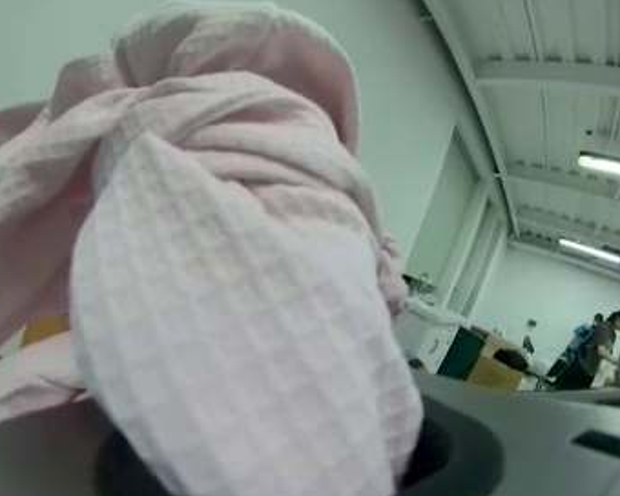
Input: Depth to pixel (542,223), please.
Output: Looking through the camera, pixel (542,223) is about 11.2ft away.
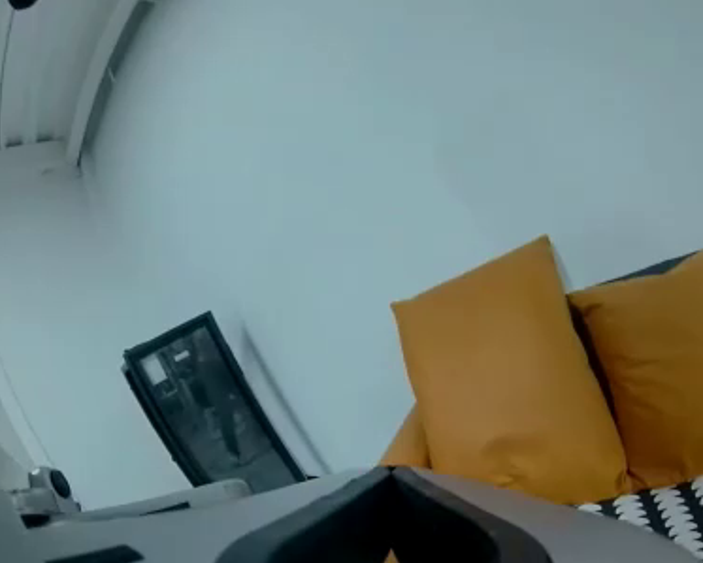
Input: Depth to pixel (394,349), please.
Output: Looking through the camera, pixel (394,349) is about 2.5ft away.
